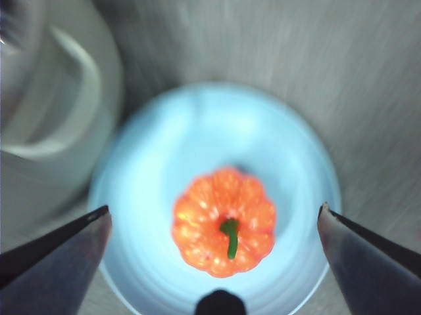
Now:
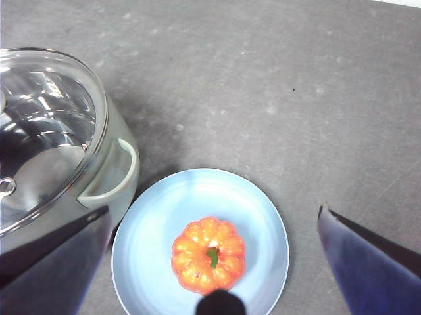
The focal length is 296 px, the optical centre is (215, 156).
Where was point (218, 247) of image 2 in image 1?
[239, 218]
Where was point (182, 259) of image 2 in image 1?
[186, 233]
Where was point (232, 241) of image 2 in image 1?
[259, 210]
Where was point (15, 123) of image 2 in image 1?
out of view
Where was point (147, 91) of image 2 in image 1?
out of view
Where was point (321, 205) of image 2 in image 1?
[391, 148]
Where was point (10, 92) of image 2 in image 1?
out of view
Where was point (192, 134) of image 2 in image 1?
[202, 28]
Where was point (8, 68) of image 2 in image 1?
out of view
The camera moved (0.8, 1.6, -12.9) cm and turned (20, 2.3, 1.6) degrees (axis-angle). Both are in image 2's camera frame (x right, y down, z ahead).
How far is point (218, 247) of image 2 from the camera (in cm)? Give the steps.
Same point in image 1: (239, 218)
Lens distortion: small
Without the rotation = (239, 218) rotated by (-20, -2.3, -1.6) degrees = (233, 339)
Parallax in y = 339 - 247 = 92 px
Pixels from centre = 339 - 156 = 183 px
Depth = (focal length · move down - pixels from centre · move ahead) / parallax = (296 · 1.6 - 183 · (-12.9)) / 92 = (473.6 - (-2360.7)) / 92 = 2834.3 / 92 = 30.8 cm
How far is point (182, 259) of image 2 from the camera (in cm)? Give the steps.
Same point in image 1: (186, 233)
Lens distortion: small
Without the rotation = (186, 233) rotated by (-20, -2.3, -1.6) degrees = (172, 362)
Parallax in y = 362 - 259 = 103 px
Pixels from centre = 362 - 156 = 206 px
Depth = (focal length · move down - pixels from centre · move ahead) / parallax = (296 · 1.6 - 206 · (-12.9)) / 103 = (473.6 - (-2657.4)) / 103 = 3131 / 103 = 30.4 cm
